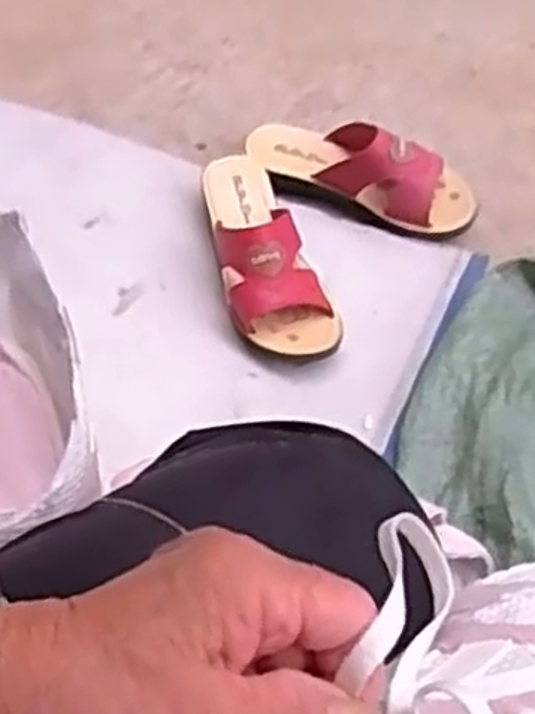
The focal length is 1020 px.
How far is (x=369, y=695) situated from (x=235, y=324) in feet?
2.091

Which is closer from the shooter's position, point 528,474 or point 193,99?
point 528,474

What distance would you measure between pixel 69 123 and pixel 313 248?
0.299 metres

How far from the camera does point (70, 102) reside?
42.51 inches

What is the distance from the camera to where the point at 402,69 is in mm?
1110

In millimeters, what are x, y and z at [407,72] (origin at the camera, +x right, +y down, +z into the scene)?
(153, -312, 1106)

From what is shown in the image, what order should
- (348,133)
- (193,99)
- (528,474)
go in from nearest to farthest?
(528,474), (348,133), (193,99)

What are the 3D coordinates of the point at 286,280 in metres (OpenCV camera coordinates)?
(0.016, -0.067, 0.883)

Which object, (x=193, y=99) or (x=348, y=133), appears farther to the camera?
(x=193, y=99)

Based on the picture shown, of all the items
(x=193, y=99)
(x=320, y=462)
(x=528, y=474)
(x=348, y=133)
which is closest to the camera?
(x=320, y=462)

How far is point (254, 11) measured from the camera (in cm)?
115.9

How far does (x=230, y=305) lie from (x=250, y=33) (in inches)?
15.68

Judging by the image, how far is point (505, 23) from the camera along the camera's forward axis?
1.137 meters

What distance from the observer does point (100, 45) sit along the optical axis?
112.0cm

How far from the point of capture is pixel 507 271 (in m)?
0.945

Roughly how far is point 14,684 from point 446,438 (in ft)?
2.080

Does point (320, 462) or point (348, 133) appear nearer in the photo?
point (320, 462)

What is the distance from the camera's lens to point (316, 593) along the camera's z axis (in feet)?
0.924

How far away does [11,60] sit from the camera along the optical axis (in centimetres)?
112.5

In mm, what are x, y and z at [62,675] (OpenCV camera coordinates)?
(-51, 78, 252)

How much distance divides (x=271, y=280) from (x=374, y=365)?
121mm

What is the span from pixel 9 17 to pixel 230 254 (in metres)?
0.500

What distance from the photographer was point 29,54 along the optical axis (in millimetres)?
1131
